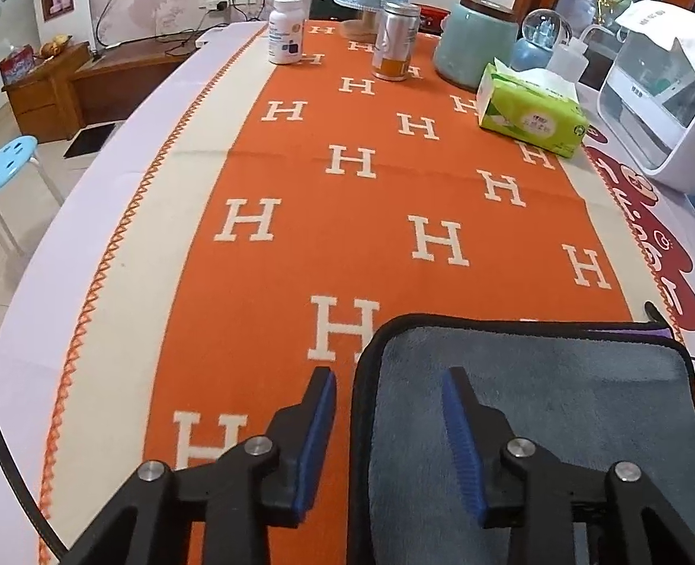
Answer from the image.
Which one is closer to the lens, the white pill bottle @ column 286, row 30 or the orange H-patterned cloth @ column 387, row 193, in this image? The orange H-patterned cloth sits closer.
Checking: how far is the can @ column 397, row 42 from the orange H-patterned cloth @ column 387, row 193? Just about 263 millimetres.
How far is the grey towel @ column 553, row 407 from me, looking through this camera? It's 196 millimetres away.
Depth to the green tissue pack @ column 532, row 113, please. Around 358 millimetres.
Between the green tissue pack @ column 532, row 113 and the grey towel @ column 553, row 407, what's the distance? ~337 millimetres
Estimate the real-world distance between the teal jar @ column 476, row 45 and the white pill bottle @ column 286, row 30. Roughly 265 millimetres.
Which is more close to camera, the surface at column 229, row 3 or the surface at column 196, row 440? That's the surface at column 196, row 440.
